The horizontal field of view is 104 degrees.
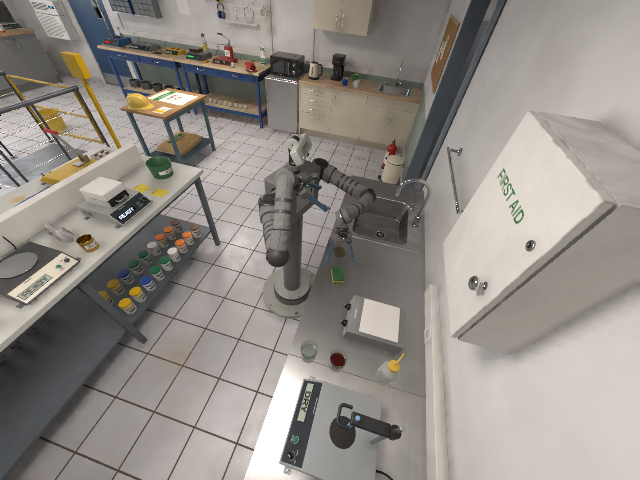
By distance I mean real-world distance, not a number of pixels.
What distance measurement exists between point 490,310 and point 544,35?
1.007 metres

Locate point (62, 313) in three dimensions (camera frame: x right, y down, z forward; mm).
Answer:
(-1895, 541, 1858)

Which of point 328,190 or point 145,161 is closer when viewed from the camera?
point 145,161

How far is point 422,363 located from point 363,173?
3.180m

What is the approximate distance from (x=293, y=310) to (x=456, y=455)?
1.580 m

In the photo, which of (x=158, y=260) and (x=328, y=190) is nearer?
(x=158, y=260)

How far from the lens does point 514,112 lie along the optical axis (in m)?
0.948

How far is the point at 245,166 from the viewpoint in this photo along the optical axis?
12.408ft

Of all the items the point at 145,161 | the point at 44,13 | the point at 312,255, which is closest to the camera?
the point at 145,161

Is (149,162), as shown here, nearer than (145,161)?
Yes

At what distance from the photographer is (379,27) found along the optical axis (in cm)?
372.0

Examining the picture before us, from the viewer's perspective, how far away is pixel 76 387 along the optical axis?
1556mm

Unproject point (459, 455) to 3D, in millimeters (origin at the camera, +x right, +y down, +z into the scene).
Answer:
(416, 642, 753)

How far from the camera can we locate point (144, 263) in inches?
86.09

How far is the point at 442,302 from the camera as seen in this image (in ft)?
3.800

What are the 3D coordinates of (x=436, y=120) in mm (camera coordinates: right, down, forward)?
(1279, -1311, 2771)

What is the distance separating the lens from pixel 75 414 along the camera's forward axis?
64.68 inches

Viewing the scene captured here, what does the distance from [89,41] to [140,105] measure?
4068 millimetres

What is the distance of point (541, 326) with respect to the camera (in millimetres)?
545

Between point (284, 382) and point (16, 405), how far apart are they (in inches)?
67.47

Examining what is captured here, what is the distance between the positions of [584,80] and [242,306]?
91.64 inches

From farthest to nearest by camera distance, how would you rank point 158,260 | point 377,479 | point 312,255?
1. point 312,255
2. point 158,260
3. point 377,479

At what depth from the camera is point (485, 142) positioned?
3.733 ft
